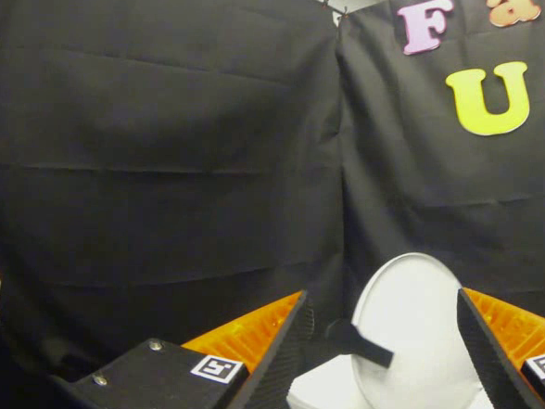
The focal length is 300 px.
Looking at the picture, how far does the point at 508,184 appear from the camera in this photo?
812mm

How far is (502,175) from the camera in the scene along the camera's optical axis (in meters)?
0.826

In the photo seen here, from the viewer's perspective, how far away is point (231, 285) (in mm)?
928

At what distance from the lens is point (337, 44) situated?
131.0 cm

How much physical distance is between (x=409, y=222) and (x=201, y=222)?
2.504 ft

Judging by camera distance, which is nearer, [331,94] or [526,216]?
[526,216]

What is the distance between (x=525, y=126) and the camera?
755mm

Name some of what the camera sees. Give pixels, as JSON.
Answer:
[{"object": "white toilet lid", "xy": [410, 350]}]

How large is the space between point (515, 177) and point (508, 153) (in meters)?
0.107

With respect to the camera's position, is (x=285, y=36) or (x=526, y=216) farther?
(x=285, y=36)

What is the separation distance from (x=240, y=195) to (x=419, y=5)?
131.2cm

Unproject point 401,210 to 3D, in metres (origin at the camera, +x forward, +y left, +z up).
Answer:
(1.106, -0.497, -0.031)

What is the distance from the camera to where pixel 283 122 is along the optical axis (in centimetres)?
110.5

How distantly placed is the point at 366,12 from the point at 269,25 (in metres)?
0.597

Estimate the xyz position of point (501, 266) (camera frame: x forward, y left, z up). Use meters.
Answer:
(0.831, -0.772, -0.288)

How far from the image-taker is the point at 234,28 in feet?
3.303

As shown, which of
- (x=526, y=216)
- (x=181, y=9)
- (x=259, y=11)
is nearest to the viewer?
(x=526, y=216)

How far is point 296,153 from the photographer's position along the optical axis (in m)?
1.122
